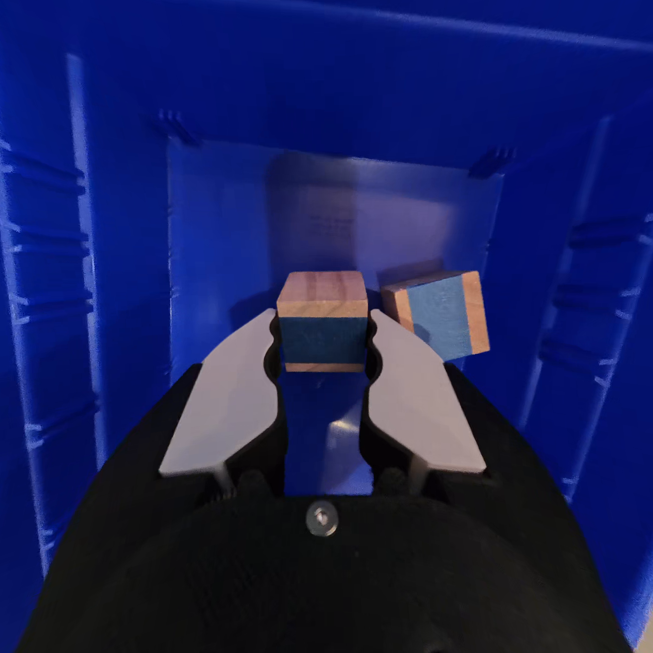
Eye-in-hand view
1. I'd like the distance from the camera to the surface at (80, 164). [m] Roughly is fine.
0.10
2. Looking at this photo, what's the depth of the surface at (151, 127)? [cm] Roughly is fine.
13
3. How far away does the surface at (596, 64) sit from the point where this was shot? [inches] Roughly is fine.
3
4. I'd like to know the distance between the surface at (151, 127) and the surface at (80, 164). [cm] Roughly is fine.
5
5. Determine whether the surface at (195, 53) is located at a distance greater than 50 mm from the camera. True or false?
true
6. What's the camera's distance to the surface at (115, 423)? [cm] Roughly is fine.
13
